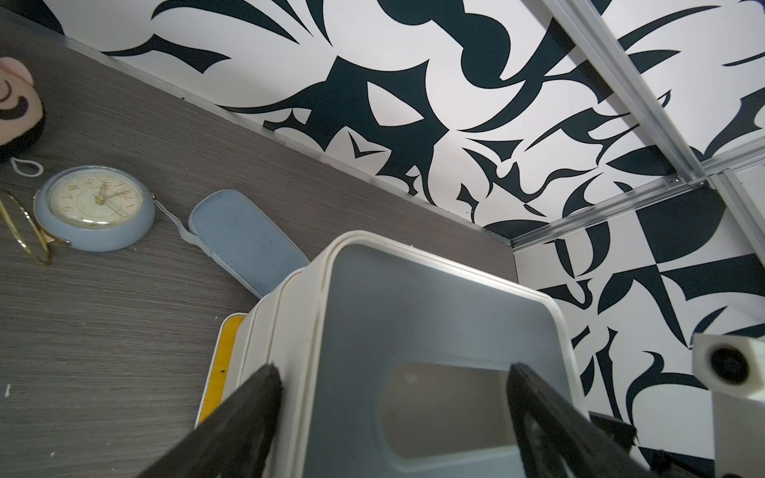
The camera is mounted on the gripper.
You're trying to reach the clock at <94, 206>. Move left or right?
left

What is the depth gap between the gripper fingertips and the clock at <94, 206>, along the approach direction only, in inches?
7.7 inches

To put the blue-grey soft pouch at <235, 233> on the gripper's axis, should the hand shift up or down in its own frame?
down

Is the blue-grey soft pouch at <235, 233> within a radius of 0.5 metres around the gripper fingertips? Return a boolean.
true

